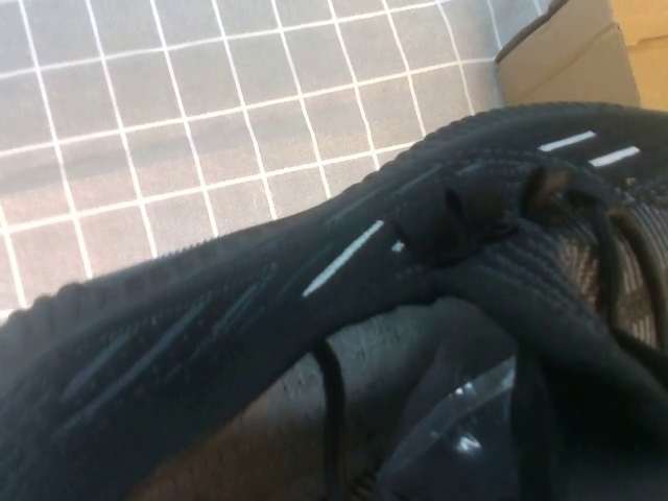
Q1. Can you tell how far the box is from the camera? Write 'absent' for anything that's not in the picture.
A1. Depth: 13.8 inches.

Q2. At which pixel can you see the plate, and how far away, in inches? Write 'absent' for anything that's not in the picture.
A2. absent

